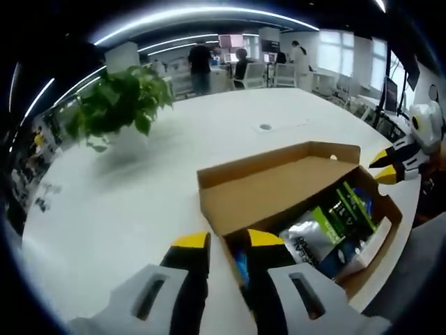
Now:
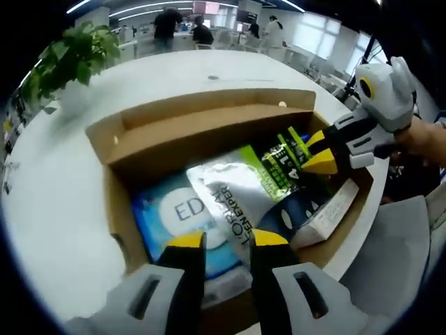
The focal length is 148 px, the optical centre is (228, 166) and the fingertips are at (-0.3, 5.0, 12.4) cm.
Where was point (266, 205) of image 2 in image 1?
[329, 248]
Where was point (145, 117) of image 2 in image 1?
[225, 176]
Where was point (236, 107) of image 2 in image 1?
[296, 163]
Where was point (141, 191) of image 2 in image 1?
[241, 248]
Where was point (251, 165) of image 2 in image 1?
[319, 221]
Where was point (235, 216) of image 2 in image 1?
[308, 258]
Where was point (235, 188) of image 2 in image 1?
[309, 239]
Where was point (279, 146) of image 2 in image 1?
[338, 200]
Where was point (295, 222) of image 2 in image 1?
[346, 258]
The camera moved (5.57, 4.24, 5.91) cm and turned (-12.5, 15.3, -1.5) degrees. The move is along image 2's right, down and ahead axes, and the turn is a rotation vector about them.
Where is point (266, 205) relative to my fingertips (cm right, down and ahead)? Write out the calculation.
Same point in image 1: (329, 248)
Lens distortion: too large to triangulate
Depth by eye ≈ 14.7 cm
Right of the camera ≈ 4.0 cm
Down from the camera ≈ 4.1 cm
From the fingertips = (right, down, depth) - fingertips = (4.0, 4.1, 14.7) - (-0.3, 5.0, 12.4) = (4.3, -0.9, 2.3) cm
Would the fingertips close on that exact spot? no
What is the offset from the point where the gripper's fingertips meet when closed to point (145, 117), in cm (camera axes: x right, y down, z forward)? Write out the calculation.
Same point in image 1: (225, 176)
Lens distortion: too large to triangulate
Depth by eye ≈ 22.3 cm
Right of the camera ≈ -14.7 cm
Down from the camera ≈ -8.7 cm
From the fingertips = (right, down, depth) - fingertips = (-14.7, -8.7, 22.3) - (-0.3, 5.0, 12.4) = (-14.4, -13.7, 9.9) cm
Would the fingertips close on that exact spot? no
